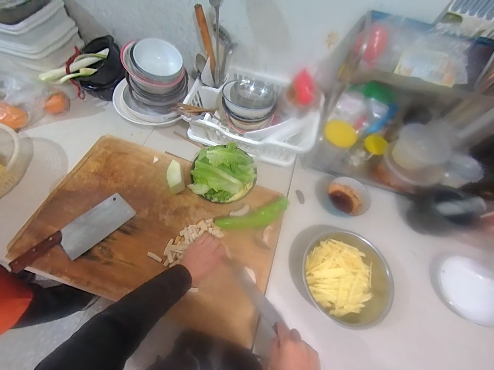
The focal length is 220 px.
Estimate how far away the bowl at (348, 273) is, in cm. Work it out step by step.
Opposite edges: (348, 231), (348, 327)
Real size ≈ 27.0 cm
Size in pixels = 327 − 231 = 96 px
Distance = focal length × real size ÷ size in pixels = 220 × 27.0 ÷ 96 = 61.9 cm
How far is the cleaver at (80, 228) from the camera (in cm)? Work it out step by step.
Opposite edges: (14, 273), (125, 200)
Real size ≈ 37.3 cm
Size in pixels = √((125 − 14)² + (273 − 200)²) = 133 px
Distance = focal length × real size ÷ size in pixels = 220 × 37.3 ÷ 133 = 61.7 cm
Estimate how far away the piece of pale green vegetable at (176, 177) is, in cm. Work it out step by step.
Opposite edges: (171, 160), (179, 193)
Real size ≈ 10.7 cm
Size in pixels = √((179 − 171)² + (193 − 160)²) = 34 px
Distance = focal length × real size ÷ size in pixels = 220 × 10.7 ÷ 34 = 69.2 cm
